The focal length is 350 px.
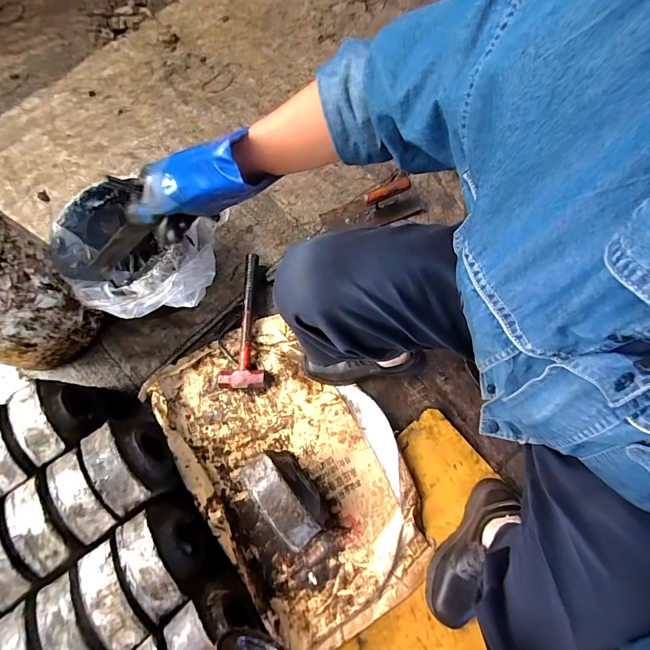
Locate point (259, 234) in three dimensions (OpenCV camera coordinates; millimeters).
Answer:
(-170, -236, 906)

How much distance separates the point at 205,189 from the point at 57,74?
1114mm

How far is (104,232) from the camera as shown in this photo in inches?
32.92

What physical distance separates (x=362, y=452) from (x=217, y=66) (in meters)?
1.149

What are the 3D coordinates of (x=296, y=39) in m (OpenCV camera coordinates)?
(-0.083, -0.845, 1.030)

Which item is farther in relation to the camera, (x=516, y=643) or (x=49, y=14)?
(x=49, y=14)

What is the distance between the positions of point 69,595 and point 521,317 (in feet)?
2.434

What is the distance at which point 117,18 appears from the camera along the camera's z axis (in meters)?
1.075

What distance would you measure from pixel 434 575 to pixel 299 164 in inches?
29.65

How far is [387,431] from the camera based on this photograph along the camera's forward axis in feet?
2.413

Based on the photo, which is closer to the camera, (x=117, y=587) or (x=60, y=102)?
(x=117, y=587)

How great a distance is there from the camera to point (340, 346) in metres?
0.409

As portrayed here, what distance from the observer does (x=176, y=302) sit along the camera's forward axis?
2.335ft

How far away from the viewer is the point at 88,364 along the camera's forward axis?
2.693 ft

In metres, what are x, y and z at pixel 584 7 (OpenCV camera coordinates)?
(0.128, -0.156, 0.172)

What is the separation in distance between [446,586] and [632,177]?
723 millimetres

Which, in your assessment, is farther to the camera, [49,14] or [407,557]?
[49,14]

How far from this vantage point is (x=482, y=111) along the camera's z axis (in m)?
0.235

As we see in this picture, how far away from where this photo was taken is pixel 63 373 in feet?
2.675

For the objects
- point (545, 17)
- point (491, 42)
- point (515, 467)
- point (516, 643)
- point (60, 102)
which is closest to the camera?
point (545, 17)

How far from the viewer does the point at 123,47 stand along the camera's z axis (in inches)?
41.66

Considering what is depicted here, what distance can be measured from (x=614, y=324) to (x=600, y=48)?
14.1 cm

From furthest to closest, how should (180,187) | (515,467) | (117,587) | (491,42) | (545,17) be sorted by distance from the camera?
(515,467), (117,587), (180,187), (491,42), (545,17)
